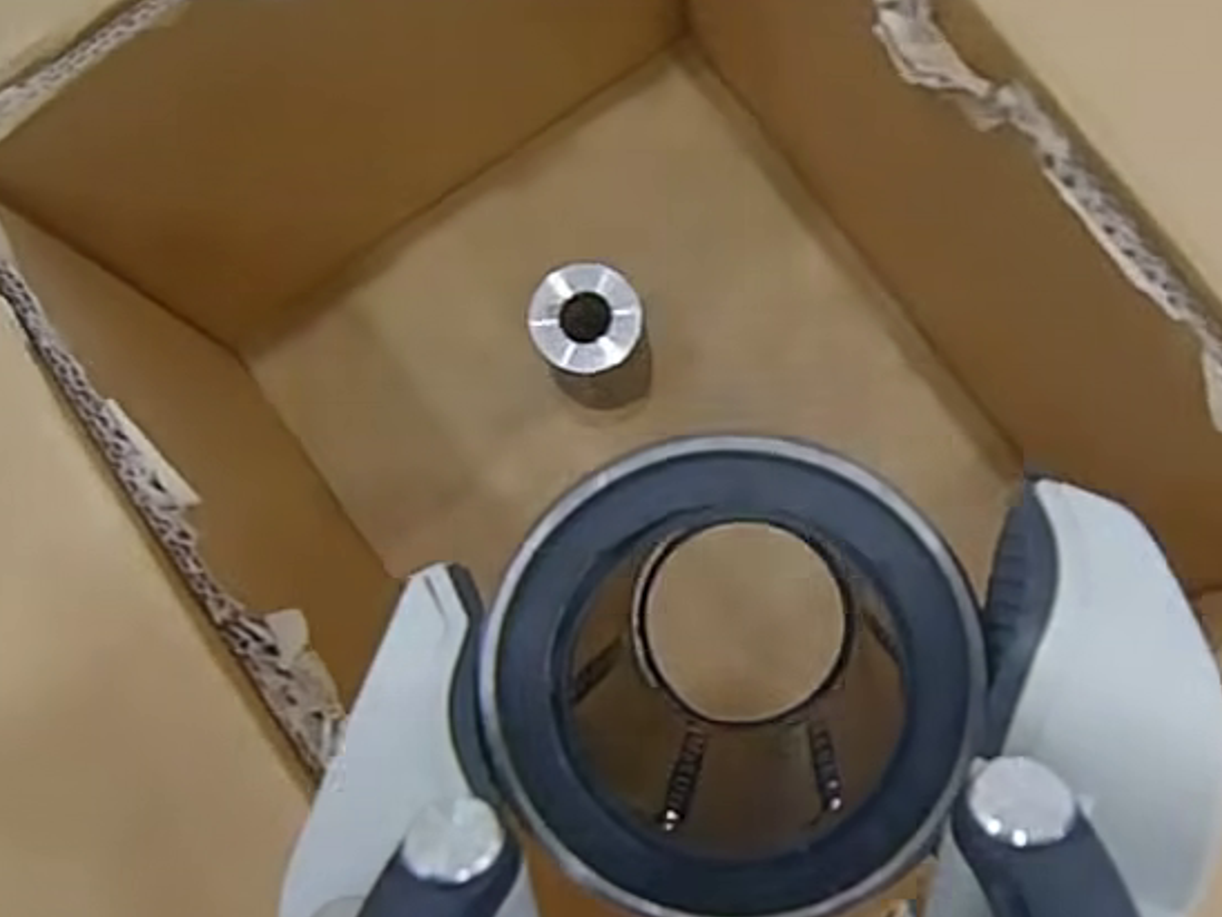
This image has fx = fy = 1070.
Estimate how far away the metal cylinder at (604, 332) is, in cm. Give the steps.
Physical span: about 3.8 cm
Edge pixels: (531, 341), (646, 328)
Apparent span = sqrt((646 - 531)^2 + (341 - 328)^2) = 116 px
Depth = focal length * physical span / apparent span = 1070 * 3.8 / 116 = 35.1 cm
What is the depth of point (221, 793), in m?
0.235
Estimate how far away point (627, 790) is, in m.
0.109
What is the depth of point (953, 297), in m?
0.363
